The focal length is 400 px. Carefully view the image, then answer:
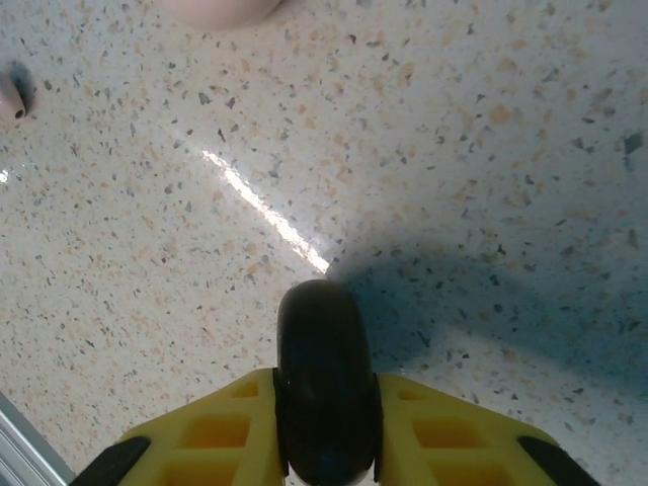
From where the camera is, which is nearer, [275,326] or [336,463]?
[336,463]

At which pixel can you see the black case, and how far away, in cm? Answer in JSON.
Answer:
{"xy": [325, 369], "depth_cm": 7.8}

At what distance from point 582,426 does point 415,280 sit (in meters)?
0.06

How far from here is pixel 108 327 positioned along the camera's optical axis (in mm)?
172

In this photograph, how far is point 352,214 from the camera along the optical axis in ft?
0.37

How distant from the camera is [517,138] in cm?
9.0

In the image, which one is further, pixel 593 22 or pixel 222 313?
pixel 222 313

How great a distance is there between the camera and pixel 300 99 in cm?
10.8

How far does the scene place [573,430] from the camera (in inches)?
4.13

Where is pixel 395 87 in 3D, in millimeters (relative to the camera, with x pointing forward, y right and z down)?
(98, 17, -39)

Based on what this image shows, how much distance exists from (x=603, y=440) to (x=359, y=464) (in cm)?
7.2

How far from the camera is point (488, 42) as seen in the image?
3.43 inches

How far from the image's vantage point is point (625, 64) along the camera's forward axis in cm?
7.9

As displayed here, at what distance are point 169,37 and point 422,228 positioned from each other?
94 mm

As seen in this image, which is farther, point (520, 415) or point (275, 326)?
point (275, 326)

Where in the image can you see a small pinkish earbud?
[10,96]

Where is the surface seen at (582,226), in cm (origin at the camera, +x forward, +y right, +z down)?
(9.0, 5.9, -0.5)

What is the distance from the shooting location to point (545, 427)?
10.8 cm

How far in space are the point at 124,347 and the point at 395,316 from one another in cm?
12.4
